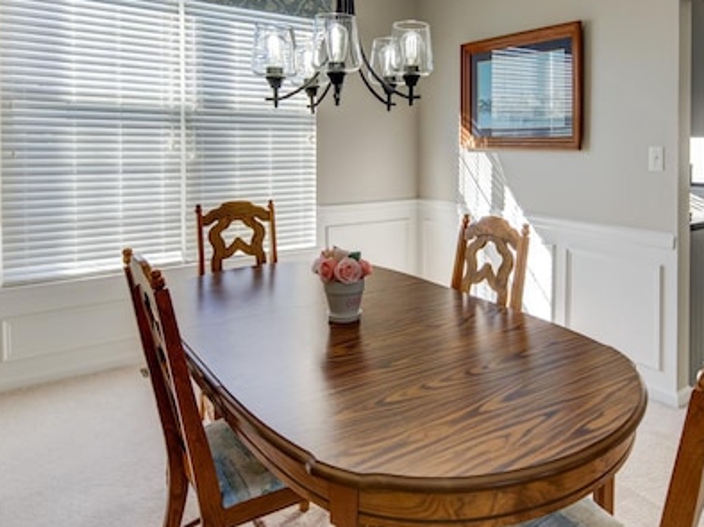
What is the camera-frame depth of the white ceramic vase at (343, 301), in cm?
202.0
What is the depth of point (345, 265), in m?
1.986
